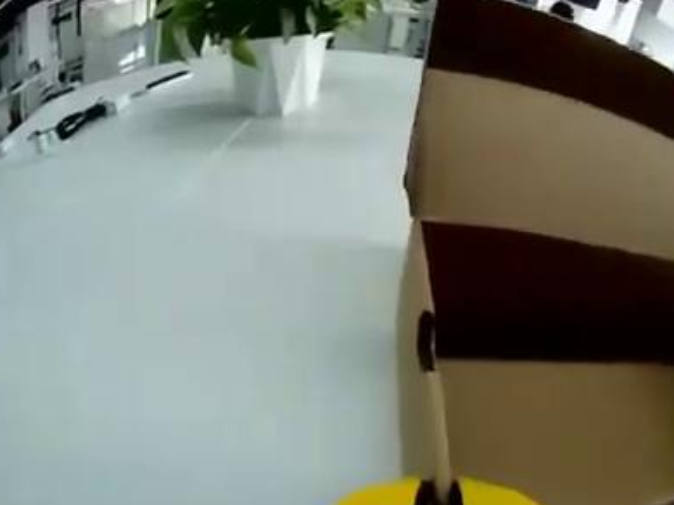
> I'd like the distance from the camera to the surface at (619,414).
16.6 cm
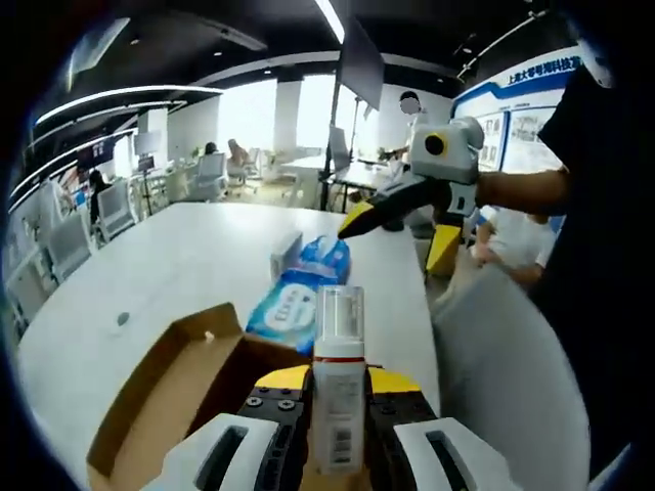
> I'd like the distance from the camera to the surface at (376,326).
36.2 cm
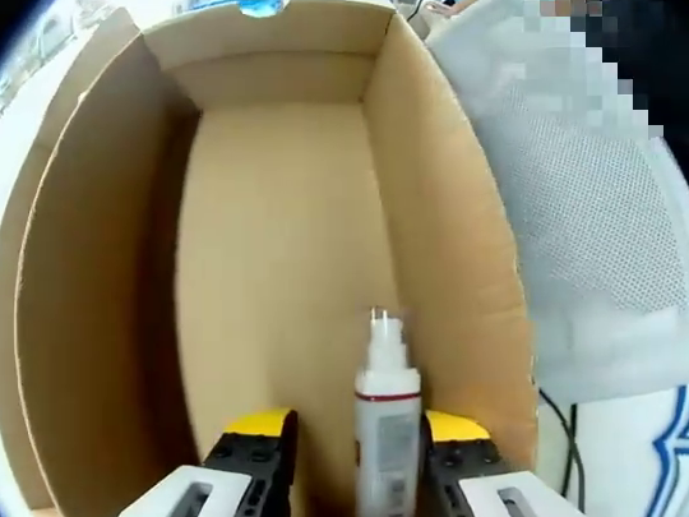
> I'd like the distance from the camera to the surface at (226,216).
14.5 cm
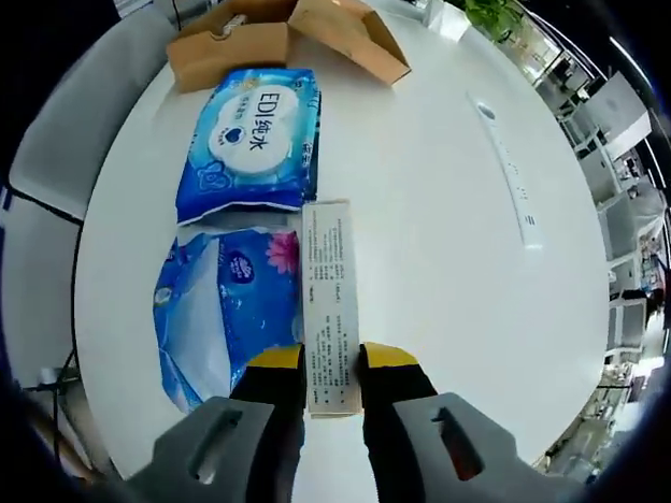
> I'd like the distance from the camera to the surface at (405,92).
25.4 cm
